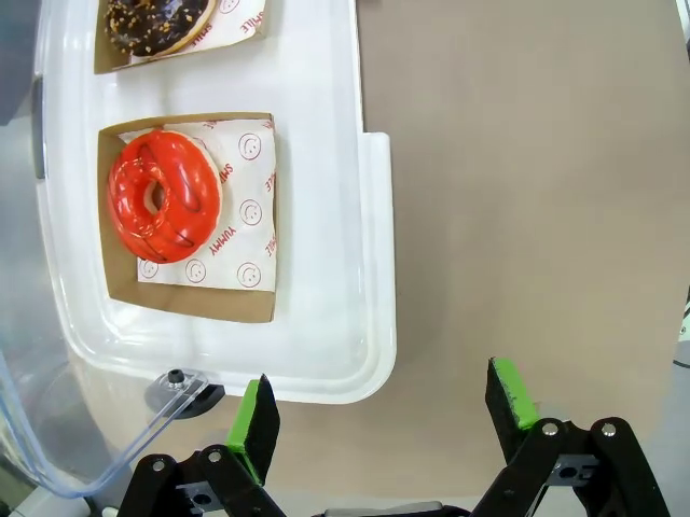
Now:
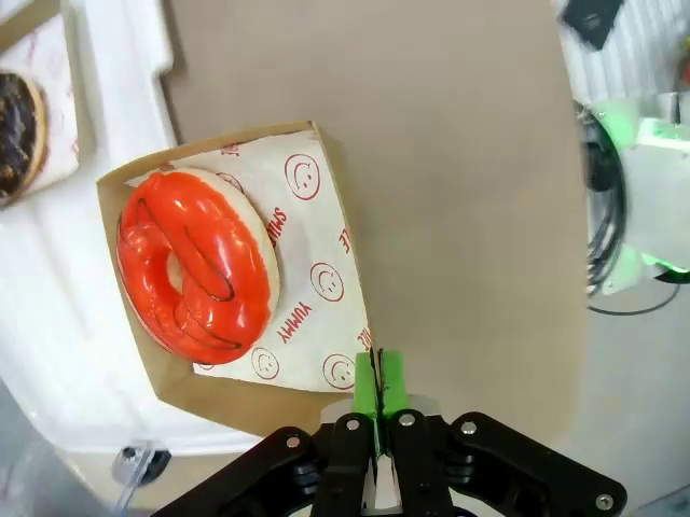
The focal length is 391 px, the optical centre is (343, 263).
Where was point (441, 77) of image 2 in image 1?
[603, 69]
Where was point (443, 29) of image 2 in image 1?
[609, 32]
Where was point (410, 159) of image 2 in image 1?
[569, 132]
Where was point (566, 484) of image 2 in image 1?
on the gripper
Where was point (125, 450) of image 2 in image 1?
[173, 373]
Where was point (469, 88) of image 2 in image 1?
[624, 87]
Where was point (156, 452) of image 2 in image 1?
[210, 385]
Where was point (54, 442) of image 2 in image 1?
[79, 354]
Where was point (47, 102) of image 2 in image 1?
out of view
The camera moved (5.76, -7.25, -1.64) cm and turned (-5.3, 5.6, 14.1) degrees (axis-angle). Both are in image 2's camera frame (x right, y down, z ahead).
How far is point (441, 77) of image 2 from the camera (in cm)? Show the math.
Same point in image 1: (603, 69)
Lens distortion: too large to triangulate
Depth ≈ 21.6 cm
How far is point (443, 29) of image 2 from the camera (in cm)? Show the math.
Same point in image 1: (609, 32)
Lens distortion: too large to triangulate
Depth ≈ 20.4 cm
